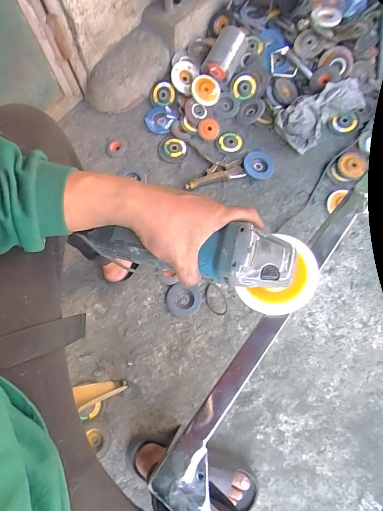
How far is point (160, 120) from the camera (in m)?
0.991
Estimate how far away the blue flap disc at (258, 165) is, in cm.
96.0
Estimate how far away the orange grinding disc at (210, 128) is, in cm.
99.1
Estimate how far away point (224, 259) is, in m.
0.311
